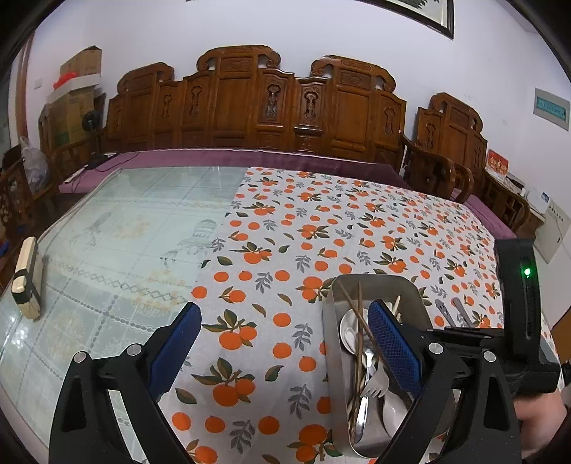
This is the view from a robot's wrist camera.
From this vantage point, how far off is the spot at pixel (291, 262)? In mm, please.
344 millimetres
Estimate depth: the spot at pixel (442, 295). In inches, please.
12.1 inches
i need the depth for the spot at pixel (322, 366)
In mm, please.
217 millimetres
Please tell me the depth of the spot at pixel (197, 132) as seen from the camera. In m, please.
1.161 metres
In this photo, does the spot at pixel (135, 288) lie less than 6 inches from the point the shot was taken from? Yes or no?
no
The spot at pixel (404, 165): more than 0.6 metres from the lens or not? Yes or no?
yes
